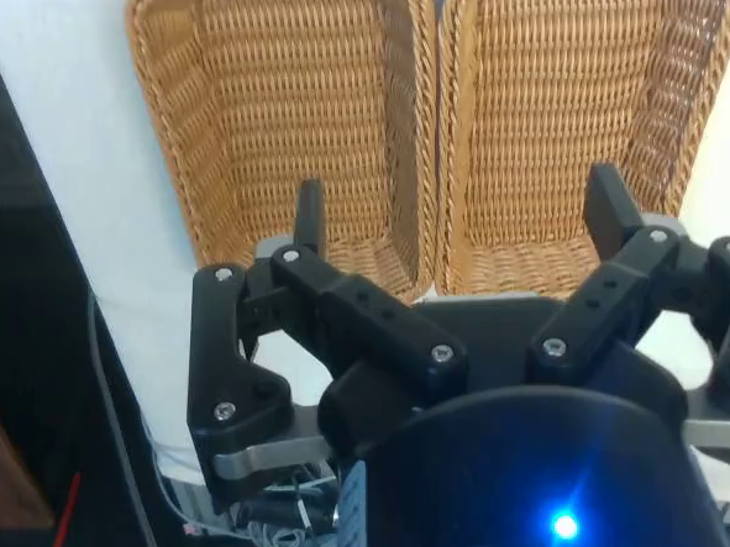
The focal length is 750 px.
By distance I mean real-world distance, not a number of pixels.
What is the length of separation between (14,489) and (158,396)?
0.36 meters

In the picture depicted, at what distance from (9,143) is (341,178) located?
120.5cm

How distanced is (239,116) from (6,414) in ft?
3.23

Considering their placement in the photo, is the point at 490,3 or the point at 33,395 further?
the point at 33,395

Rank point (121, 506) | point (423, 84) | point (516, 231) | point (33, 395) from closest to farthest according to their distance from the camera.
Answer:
1. point (423, 84)
2. point (516, 231)
3. point (121, 506)
4. point (33, 395)

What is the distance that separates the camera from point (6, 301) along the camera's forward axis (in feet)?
4.98

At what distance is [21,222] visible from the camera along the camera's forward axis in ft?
5.44

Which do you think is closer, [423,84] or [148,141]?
[423,84]

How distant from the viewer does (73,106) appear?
59.6cm

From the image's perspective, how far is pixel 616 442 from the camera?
0.11 metres

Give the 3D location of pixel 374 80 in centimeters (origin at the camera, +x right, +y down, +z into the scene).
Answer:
(0.7, -14.6, 57.4)

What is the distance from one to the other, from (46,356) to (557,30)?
3.911 feet

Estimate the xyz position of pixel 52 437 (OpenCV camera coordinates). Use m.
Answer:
(-0.523, 0.276, 1.263)

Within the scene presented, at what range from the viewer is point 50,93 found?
23.17 inches

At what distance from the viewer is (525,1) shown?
0.53 metres

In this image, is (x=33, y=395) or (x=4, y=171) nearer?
(x=33, y=395)

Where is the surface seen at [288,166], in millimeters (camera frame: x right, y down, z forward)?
(-64, -90, 627)

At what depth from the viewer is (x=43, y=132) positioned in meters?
0.61

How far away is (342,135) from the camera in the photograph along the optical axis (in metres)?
0.61

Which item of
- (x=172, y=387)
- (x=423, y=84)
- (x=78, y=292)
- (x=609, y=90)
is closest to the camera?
(x=423, y=84)

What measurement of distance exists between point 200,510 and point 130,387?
0.849 feet

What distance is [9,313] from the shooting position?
1.50 meters

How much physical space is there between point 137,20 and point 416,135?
0.20 m
